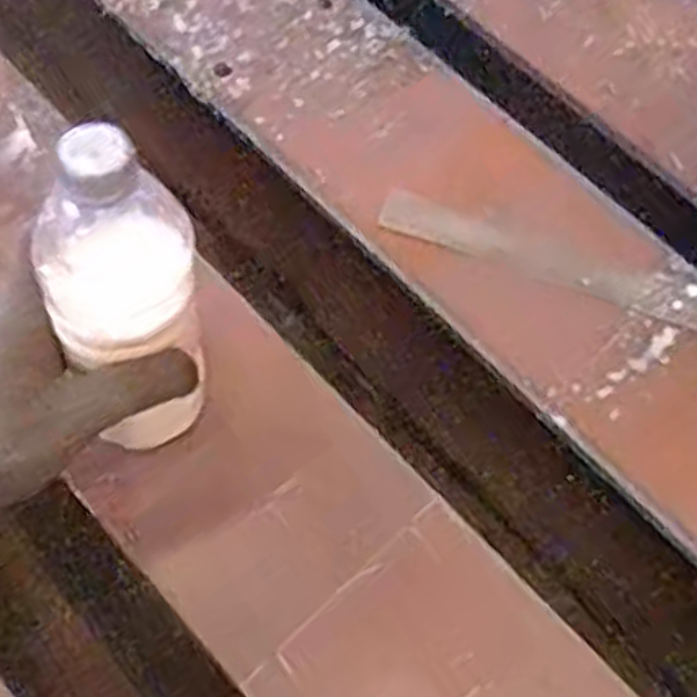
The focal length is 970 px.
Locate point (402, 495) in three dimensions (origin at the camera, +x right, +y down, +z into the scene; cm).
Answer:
(3.1, 8.4, 56.7)

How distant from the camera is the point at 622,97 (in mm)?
700

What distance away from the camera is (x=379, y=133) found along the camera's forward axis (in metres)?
0.68

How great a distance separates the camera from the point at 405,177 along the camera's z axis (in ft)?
2.18

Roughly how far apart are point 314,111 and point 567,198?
18.8cm

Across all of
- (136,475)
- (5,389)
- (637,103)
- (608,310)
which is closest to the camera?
(5,389)

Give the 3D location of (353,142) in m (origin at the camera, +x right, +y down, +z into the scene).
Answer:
(0.003, -0.145, 0.675)

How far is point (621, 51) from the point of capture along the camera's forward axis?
71.0cm

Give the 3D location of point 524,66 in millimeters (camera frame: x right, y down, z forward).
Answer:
(132, -212, 716)

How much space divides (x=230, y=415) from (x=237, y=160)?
201 millimetres

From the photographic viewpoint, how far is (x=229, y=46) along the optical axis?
705 millimetres

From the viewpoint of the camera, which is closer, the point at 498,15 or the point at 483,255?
the point at 483,255

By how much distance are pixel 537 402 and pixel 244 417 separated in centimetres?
18.1

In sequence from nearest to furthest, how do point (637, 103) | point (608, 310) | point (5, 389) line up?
point (5, 389) → point (608, 310) → point (637, 103)

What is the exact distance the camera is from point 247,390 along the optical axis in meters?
0.57

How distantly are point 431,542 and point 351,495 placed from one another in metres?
0.05

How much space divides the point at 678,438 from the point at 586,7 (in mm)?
342

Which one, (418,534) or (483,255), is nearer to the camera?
(418,534)

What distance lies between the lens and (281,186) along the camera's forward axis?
0.67 meters

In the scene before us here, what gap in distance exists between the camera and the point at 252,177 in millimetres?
670

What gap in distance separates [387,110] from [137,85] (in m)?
0.18

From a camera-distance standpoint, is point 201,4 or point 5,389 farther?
point 201,4

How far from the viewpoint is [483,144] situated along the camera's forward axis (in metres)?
0.67
